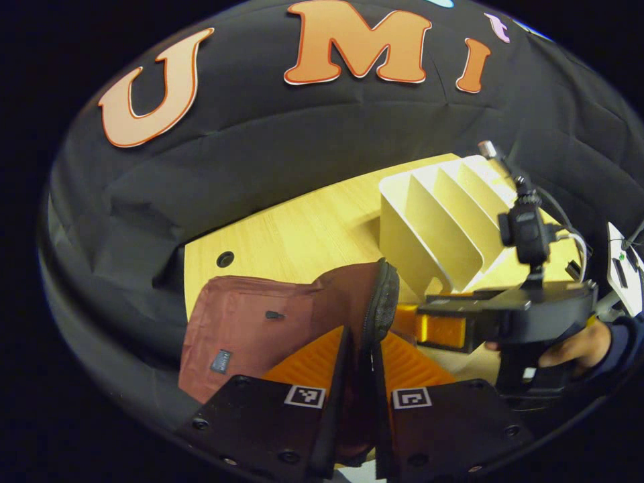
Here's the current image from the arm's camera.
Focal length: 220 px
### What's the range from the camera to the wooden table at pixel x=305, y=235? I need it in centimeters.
The depth of the wooden table at pixel x=305, y=235 is 57.7cm.

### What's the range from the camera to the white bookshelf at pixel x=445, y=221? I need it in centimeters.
The depth of the white bookshelf at pixel x=445, y=221 is 34.7cm.

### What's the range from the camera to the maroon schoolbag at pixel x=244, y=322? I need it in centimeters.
The depth of the maroon schoolbag at pixel x=244, y=322 is 33.4cm.

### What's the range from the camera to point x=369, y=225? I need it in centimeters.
The depth of point x=369, y=225 is 56.7cm.

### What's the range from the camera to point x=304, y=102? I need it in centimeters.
The depth of point x=304, y=102 is 38.9cm.

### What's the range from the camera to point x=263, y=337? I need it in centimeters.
The depth of point x=263, y=337 is 31.6cm.

